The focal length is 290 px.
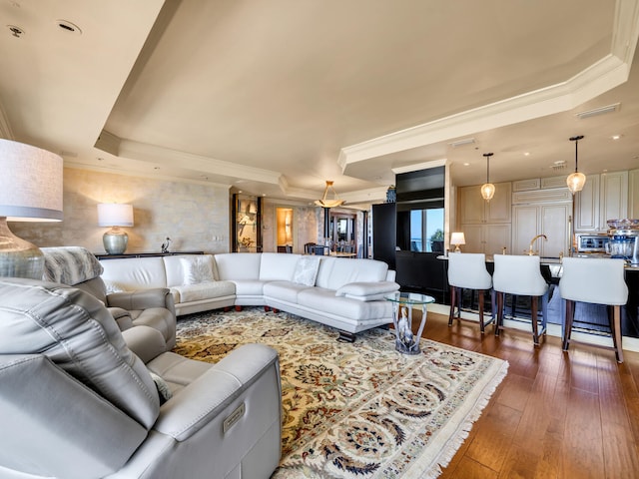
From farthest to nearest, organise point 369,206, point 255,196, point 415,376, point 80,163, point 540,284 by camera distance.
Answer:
point 369,206 → point 255,196 → point 80,163 → point 540,284 → point 415,376

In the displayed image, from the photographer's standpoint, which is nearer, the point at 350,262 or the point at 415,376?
the point at 415,376

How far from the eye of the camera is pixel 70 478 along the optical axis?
2.34 ft

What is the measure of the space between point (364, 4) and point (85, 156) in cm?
465

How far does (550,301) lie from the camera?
12.2ft

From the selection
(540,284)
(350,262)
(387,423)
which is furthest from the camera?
(350,262)

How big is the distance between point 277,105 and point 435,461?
11.1 ft

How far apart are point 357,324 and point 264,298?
1.65 m

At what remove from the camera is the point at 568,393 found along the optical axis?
2045 mm

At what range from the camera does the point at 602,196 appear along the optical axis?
18.6 feet

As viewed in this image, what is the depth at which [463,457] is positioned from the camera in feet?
4.82

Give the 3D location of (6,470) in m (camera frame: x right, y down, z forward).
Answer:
(-0.88, 0.65, 0.81)

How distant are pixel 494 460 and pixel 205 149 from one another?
17.2ft

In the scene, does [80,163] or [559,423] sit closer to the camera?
[559,423]

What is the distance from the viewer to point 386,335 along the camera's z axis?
3127mm

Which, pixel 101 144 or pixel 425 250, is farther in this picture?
pixel 425 250

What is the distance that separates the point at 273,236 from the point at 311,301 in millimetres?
5978

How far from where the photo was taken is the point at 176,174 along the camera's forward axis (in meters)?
5.59

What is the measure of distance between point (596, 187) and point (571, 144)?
9.12ft

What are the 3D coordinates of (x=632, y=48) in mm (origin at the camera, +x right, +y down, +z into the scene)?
(2221, -1357, 2031)

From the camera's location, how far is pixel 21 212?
126cm

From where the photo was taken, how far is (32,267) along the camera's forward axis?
1.28 meters

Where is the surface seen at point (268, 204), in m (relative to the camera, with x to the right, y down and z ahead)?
(-1.59, -1.10, 8.87)
